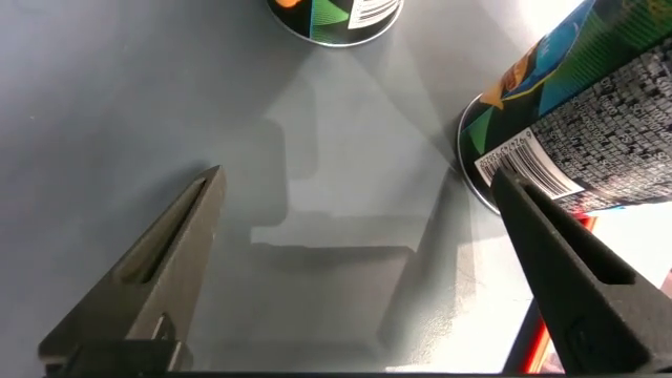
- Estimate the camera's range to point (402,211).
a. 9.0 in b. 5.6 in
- b.
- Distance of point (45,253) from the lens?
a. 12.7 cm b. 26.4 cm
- a.
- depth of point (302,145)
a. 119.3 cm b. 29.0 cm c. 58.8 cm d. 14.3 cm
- d.
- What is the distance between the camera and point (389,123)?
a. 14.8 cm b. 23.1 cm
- a.
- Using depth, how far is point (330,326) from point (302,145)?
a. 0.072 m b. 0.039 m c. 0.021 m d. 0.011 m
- a.
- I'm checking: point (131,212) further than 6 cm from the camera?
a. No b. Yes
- b.
